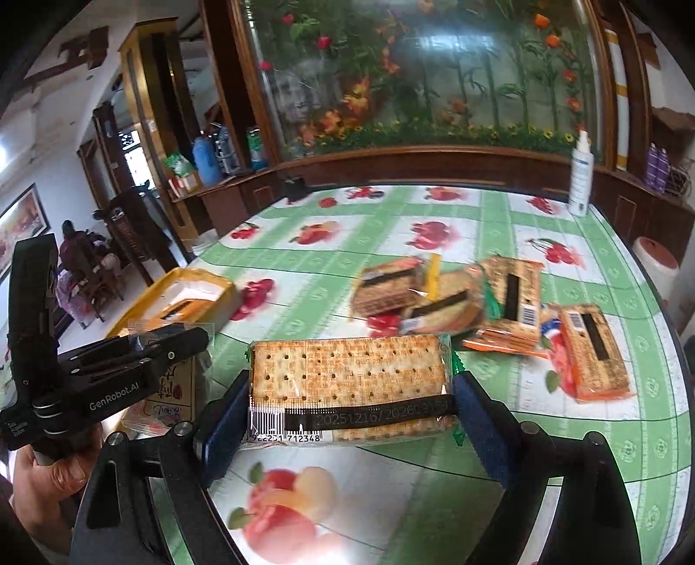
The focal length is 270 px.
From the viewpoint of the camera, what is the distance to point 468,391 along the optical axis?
9.2 cm

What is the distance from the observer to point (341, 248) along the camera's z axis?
0.409 meters

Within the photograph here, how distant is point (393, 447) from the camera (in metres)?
0.175

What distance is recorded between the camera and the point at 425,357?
0.367 feet

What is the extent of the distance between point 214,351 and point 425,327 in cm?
24.2

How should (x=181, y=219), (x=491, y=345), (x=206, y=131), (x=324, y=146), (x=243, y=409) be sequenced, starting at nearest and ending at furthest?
1. (x=243, y=409)
2. (x=491, y=345)
3. (x=324, y=146)
4. (x=206, y=131)
5. (x=181, y=219)

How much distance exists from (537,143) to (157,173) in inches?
104.73

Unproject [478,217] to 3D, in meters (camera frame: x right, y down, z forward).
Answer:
(0.215, -0.141, 0.413)

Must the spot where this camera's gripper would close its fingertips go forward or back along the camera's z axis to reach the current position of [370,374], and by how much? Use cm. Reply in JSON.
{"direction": "back", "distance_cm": 2.1}

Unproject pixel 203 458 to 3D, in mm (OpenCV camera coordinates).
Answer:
(-45, 47, 60)

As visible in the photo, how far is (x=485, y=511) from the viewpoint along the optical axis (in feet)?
0.392

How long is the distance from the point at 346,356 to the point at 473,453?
0.132 metres

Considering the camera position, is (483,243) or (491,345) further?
(483,243)

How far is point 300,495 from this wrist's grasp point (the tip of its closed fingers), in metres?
0.117

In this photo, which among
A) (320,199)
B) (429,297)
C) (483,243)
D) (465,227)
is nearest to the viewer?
(429,297)

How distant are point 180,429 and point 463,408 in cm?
10.4

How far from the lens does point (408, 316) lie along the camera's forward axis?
24.5 cm

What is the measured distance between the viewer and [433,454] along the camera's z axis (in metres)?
0.163

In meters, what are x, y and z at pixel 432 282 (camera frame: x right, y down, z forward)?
(0.076, -0.017, 0.251)

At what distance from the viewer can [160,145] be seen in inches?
56.21

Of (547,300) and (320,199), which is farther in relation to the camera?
(320,199)

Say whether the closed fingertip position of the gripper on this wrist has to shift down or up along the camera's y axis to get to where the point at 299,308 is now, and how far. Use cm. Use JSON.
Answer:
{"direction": "up", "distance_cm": 2.6}

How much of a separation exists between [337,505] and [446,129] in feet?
4.393

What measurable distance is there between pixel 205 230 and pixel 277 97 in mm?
1310

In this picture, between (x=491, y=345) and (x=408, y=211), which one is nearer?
(x=491, y=345)

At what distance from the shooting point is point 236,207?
1485mm

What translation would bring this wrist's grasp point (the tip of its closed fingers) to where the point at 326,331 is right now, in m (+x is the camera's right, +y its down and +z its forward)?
(-0.030, -0.003, 0.151)
